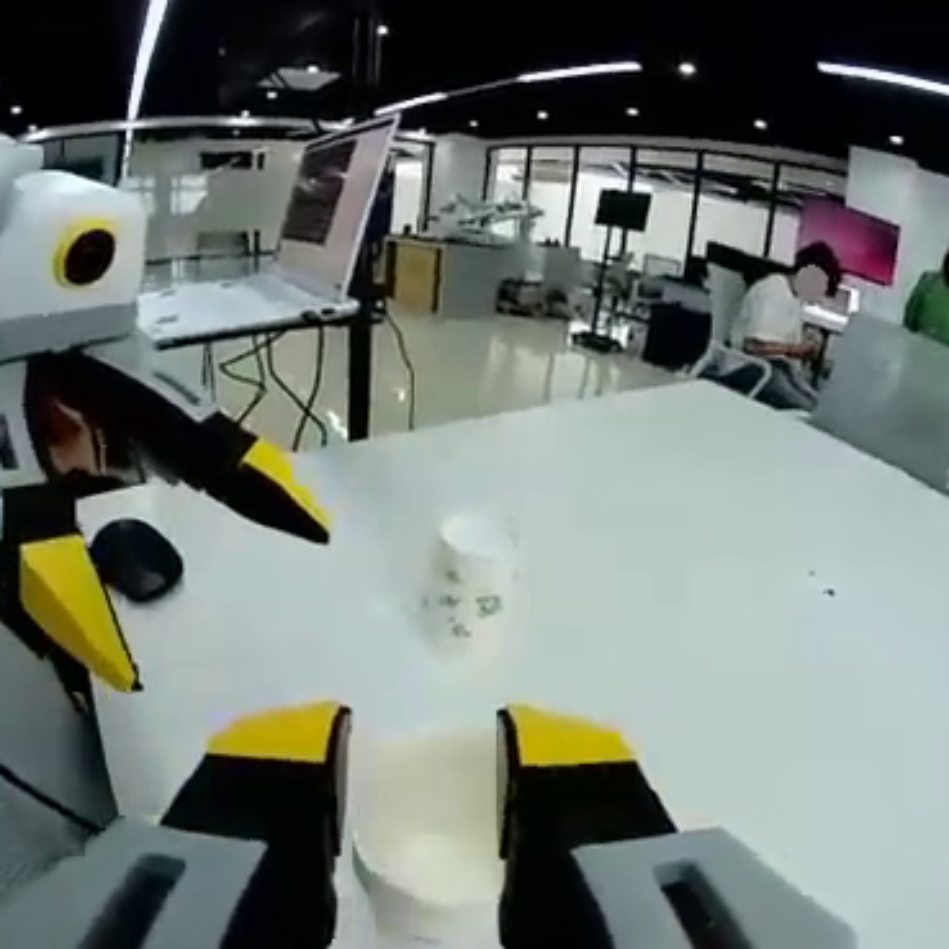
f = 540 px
Which way does the black mouse @ (137,559) travel if it's shoved outward, away from the photo's middle, left or right?
left
If the photo is flipped horizontally, on which side of the black mouse @ (137,559) would the paper cup @ (469,597) appear: right or left?
left
